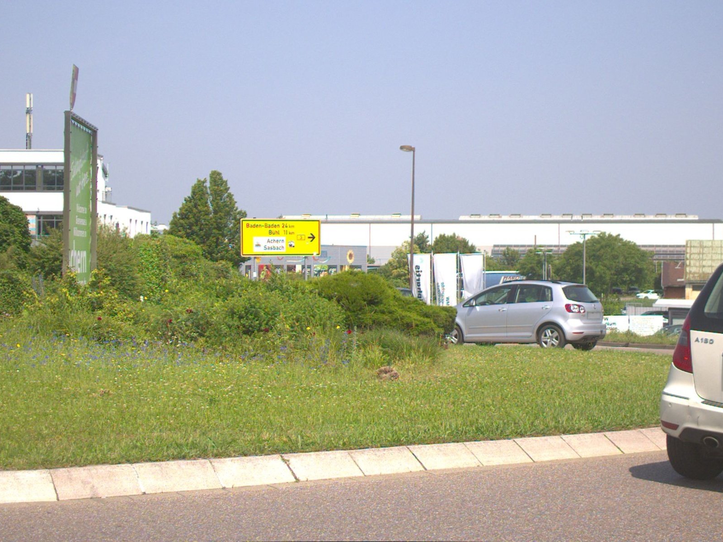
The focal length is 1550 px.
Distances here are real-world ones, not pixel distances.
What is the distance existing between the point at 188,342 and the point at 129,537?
27.3 ft

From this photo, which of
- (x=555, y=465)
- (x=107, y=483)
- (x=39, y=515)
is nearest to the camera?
(x=39, y=515)

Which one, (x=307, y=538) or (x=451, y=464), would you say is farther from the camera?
(x=451, y=464)

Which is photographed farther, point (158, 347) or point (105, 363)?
point (158, 347)

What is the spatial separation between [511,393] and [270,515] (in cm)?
631

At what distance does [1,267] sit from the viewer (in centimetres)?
5407

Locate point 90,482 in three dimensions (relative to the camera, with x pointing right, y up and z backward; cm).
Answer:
(-158, -123, -905)

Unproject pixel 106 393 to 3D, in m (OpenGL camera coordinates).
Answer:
(-2.12, -1.01, -12.90)

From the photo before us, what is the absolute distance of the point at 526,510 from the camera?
897cm

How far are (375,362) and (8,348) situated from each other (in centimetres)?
382

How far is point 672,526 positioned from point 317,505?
2.00 metres

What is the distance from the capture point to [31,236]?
57.2 m

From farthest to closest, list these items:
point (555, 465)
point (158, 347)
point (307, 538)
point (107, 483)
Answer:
point (158, 347) → point (555, 465) → point (107, 483) → point (307, 538)

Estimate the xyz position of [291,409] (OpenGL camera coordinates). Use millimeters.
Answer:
(-556, -1100, -12354)

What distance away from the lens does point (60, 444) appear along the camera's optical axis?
10.2 m

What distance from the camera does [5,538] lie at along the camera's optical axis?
7789 millimetres

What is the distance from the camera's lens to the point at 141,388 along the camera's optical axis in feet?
44.5

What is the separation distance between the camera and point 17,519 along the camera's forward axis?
8313 millimetres

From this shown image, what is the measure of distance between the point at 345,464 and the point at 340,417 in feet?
6.70

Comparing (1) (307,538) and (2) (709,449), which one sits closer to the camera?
(1) (307,538)

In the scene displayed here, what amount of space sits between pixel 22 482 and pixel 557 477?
11.5ft

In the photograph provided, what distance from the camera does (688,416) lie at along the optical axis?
9.38m

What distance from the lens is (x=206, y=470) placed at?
31.0 ft
